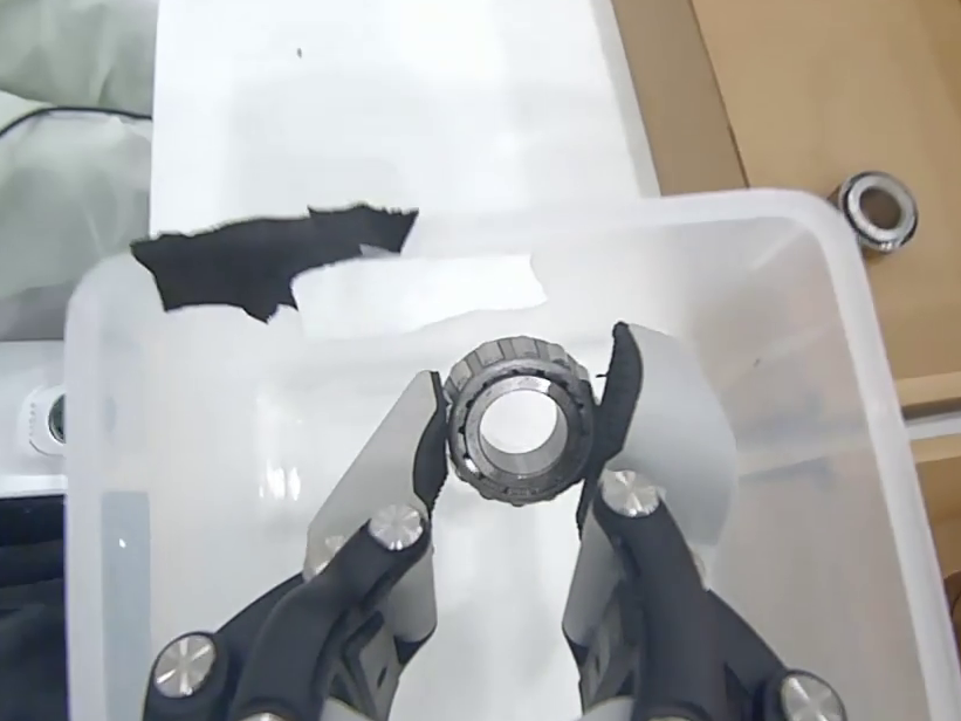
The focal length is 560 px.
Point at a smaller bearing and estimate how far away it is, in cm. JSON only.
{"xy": [879, 210], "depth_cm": 23.8}
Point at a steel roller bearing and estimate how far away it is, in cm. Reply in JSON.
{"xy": [509, 364], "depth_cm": 12.0}
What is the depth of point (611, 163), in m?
0.255
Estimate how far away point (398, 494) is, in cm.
9.5
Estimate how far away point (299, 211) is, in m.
0.243
